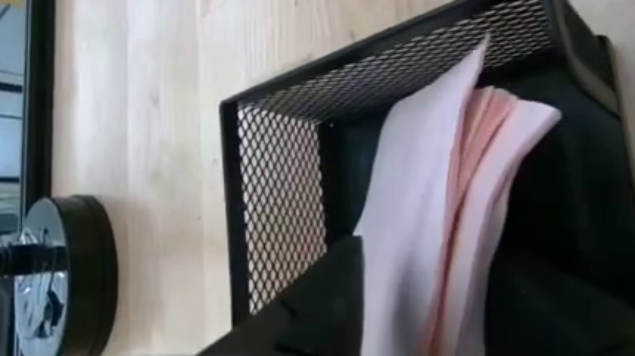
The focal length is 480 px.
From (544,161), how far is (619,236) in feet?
0.08

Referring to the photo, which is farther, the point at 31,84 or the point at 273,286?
the point at 31,84

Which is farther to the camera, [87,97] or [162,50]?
[87,97]

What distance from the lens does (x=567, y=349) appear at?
0.06 m

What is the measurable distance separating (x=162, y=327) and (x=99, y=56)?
0.17 m

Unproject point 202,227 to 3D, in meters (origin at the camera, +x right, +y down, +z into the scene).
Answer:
(-0.052, 0.023, 0.228)

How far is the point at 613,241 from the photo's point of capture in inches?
4.04

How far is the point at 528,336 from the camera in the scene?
0.07m

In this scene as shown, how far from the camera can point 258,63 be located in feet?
0.65

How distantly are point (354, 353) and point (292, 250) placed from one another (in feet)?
0.23

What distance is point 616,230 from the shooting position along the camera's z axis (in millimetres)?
102

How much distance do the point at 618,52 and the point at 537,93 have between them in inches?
0.81

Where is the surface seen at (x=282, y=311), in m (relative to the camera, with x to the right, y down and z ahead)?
(-0.005, 0.019, 0.071)

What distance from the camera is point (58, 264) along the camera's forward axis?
0.987ft

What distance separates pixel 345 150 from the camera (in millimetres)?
163

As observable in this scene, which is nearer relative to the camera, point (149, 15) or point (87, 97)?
point (149, 15)

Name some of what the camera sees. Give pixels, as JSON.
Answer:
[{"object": "black mesh organizer", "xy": [336, 89]}]

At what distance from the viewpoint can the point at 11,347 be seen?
0.34m
